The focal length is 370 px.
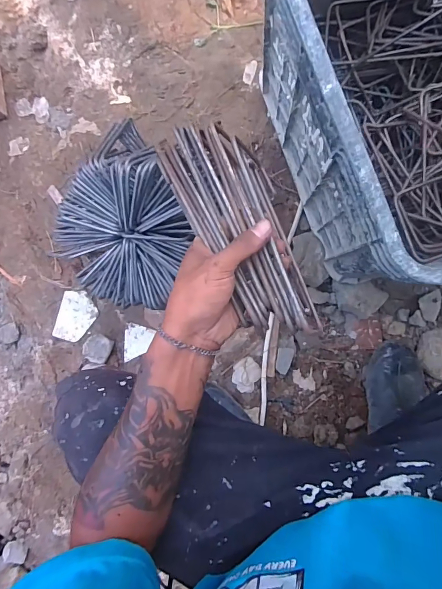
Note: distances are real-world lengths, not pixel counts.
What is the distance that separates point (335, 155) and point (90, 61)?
0.605 metres

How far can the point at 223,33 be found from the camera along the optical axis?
705 mm

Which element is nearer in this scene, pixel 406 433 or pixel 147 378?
pixel 147 378

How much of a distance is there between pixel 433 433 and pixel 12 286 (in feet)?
2.579

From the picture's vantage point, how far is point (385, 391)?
626 mm

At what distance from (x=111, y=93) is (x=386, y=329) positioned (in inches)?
27.19

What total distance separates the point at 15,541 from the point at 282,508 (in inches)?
26.59

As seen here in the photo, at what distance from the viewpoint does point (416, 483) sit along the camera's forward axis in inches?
14.51

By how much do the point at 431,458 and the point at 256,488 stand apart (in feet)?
0.587

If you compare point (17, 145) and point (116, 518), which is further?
point (17, 145)

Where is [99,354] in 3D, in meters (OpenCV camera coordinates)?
(-0.240, 0.119, 0.734)

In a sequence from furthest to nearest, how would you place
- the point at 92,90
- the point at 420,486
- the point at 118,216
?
the point at 92,90 → the point at 118,216 → the point at 420,486

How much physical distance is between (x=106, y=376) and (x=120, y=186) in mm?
250

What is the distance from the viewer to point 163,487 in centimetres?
32.7

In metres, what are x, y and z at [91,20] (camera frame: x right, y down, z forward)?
(-0.254, -0.538, 0.729)

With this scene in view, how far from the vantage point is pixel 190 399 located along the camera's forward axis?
0.320 m

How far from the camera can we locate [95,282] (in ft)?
1.724

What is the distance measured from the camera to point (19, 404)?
0.789 meters

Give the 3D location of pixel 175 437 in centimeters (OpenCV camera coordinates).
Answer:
(-3.9, 12.5, 32.4)

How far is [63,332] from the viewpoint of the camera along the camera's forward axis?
768 mm

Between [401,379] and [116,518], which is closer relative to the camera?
[116,518]

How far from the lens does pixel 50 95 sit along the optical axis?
2.551 ft

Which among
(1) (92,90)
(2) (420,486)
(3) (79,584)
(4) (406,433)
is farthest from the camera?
(1) (92,90)
